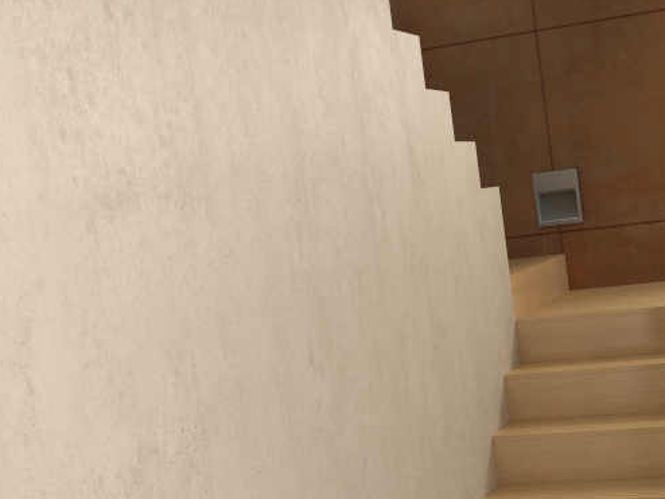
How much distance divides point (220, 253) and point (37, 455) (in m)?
0.75

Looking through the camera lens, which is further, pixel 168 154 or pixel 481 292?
pixel 481 292

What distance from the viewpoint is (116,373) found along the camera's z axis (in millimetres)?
2276

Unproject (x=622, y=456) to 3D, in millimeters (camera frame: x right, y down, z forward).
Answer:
(1020, 731, 4130)

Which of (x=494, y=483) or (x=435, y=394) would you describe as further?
(x=494, y=483)

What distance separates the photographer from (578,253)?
5.64 metres

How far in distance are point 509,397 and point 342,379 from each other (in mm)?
1516

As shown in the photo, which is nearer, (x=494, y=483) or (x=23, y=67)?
(x=23, y=67)

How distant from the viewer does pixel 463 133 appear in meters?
5.82

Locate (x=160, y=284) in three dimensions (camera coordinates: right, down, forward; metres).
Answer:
(-0.34, 0.07, 2.44)

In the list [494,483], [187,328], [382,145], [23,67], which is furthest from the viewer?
[494,483]

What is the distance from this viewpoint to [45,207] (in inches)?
84.1

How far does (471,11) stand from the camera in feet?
18.9

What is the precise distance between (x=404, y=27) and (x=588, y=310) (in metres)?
1.90

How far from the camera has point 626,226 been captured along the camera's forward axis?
5.53m

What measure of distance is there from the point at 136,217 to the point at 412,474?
1527 mm

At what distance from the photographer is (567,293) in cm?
552

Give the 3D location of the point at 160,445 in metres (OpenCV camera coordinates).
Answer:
(-0.33, 0.38, 2.38)

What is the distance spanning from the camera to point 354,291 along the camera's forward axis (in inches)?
131

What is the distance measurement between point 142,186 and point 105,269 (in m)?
0.22

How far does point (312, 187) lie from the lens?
3.14 metres

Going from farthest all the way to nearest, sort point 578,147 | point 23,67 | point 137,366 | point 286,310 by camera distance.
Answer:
point 578,147 → point 286,310 → point 137,366 → point 23,67

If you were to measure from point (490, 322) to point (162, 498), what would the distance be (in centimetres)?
229
